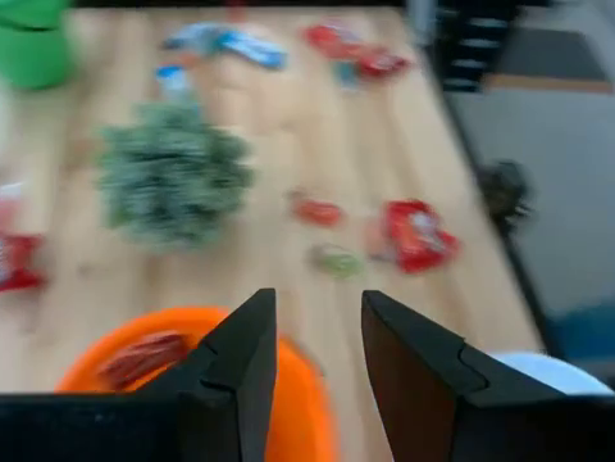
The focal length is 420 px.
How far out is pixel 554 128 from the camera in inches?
74.99

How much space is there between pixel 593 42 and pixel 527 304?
253.6cm

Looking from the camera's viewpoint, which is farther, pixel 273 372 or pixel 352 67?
pixel 352 67

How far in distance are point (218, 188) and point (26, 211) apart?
0.827ft

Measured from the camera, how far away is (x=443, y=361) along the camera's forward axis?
6.9 cm

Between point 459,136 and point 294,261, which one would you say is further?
point 459,136

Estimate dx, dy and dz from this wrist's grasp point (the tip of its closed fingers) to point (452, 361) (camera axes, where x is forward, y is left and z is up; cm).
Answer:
(-4.1, -2.0, -0.1)

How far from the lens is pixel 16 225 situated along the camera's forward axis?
42.6 cm

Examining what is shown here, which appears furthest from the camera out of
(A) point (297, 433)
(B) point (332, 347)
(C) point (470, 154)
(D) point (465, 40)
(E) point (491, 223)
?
(D) point (465, 40)

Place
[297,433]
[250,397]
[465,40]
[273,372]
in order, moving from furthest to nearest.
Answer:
[465,40], [297,433], [273,372], [250,397]

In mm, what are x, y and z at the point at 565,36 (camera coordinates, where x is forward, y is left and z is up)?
(2320, -1392, 1050)

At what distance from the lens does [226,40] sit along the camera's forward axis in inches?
24.24

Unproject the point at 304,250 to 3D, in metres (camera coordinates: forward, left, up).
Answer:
(0.446, 0.004, -0.021)

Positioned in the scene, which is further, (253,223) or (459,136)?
(459,136)

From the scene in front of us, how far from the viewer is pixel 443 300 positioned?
431mm

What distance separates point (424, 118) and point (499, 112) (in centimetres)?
157.4

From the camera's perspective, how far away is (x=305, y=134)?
1.773ft

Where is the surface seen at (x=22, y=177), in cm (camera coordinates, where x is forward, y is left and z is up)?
(46.0, 33.1, 6.2)

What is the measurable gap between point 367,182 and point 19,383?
0.408m

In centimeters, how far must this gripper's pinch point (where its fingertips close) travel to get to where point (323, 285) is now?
31.9

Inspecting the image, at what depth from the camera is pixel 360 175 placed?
0.512m

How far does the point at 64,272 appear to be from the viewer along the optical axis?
0.404 meters

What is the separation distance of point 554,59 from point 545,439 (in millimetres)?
2634

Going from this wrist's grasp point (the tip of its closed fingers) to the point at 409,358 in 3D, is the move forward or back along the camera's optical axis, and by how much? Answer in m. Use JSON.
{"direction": "back", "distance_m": 0.034}

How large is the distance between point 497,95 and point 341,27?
161.0 cm

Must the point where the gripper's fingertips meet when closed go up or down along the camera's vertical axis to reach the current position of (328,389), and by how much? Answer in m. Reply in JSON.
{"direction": "down", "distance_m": 0.122}

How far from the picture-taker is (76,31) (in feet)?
2.001
